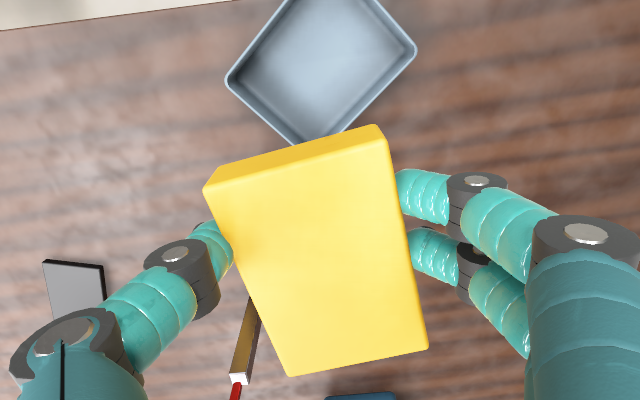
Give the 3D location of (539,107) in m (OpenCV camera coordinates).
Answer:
(0.244, -0.103, 0.394)

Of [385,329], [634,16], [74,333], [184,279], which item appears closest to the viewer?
[74,333]

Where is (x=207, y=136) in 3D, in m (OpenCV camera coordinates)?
(-0.129, -0.073, 0.406)

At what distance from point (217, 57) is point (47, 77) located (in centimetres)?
18.4

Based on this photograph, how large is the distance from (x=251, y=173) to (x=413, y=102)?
12.71 inches

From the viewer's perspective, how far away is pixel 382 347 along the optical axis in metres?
0.140

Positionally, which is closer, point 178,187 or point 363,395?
point 178,187

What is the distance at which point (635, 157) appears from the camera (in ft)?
1.375

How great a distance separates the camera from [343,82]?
37.8cm

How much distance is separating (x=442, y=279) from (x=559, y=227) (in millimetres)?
49

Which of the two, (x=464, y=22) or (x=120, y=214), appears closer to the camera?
(x=464, y=22)

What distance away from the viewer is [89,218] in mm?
449

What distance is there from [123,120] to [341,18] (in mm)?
262

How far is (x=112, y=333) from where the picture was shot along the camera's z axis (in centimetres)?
7.7

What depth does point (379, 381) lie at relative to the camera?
0.576 meters

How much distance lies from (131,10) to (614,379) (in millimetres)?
1271

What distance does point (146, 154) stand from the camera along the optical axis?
0.414m

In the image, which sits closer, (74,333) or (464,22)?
(74,333)

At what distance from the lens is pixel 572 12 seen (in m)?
0.355

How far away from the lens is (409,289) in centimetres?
12.8

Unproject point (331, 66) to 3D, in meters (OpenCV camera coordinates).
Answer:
(0.012, -0.140, 0.371)

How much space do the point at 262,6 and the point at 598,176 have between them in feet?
1.422

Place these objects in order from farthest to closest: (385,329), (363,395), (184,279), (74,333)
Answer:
(363,395)
(385,329)
(184,279)
(74,333)
